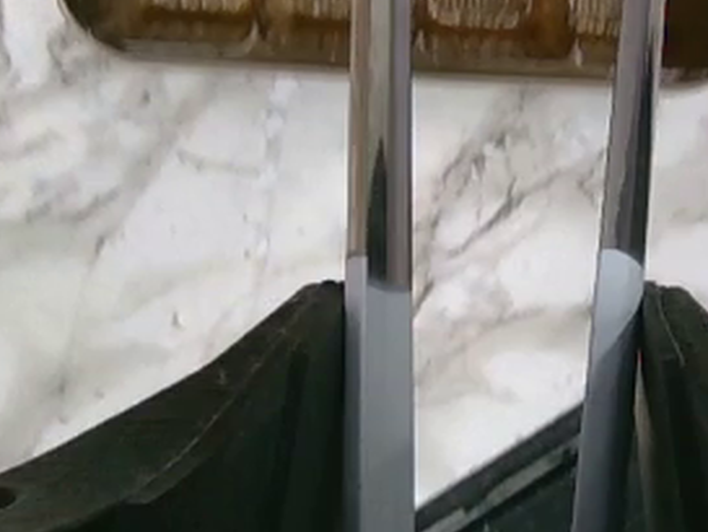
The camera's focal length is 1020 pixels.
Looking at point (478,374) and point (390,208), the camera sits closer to point (390,208).
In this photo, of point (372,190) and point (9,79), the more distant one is point (9,79).
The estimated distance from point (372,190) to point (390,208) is 0.4 cm.
